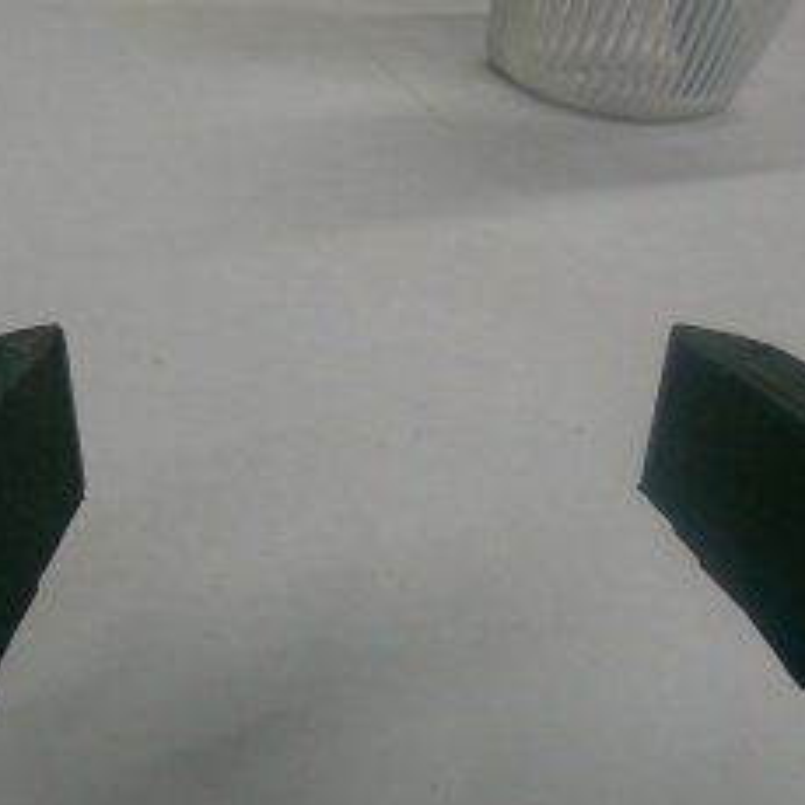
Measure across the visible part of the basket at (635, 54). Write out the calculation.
Real span ≈ 11.7 cm
Edges: (488, 61), (757, 61)
Apparent span = 757 − 488 = 269 px
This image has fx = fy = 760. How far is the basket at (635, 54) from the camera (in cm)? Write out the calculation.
Distance = focal length × real span / apparent span = 760 × 11.7 / 269 = 33.1 cm
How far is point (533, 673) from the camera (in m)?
0.139
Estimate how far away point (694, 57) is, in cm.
31.4
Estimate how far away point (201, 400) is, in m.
0.176
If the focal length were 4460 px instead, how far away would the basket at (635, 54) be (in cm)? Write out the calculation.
Distance = focal length × real span / apparent span = 4460 × 11.7 / 269 = 194.0 cm
